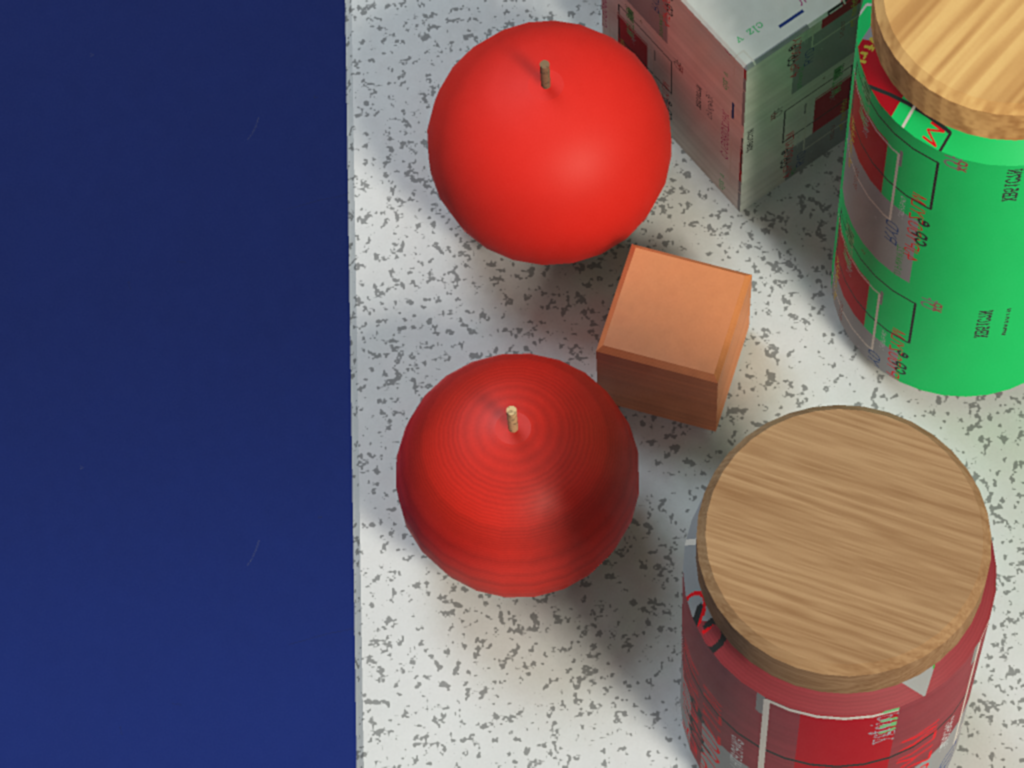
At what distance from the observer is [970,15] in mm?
715

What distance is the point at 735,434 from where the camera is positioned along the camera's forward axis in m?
0.84

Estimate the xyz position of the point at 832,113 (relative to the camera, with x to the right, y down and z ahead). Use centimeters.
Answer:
(8.7, -7.3, 85.3)

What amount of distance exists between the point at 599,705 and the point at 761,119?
0.520 ft

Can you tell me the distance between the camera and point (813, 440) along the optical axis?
0.71 meters

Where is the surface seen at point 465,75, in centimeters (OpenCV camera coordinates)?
(-1.2, -8.1, 82.6)

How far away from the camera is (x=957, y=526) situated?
69.8 centimetres

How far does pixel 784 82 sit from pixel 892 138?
0.09m

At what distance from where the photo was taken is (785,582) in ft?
2.28

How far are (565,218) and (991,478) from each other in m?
0.13

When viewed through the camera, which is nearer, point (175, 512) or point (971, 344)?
point (971, 344)

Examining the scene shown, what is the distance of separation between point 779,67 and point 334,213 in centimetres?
91.2

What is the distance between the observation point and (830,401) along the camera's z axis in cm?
83.9

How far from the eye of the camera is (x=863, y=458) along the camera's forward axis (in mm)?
706

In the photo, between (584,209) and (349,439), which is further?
(349,439)

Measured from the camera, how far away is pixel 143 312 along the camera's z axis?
1.68 meters
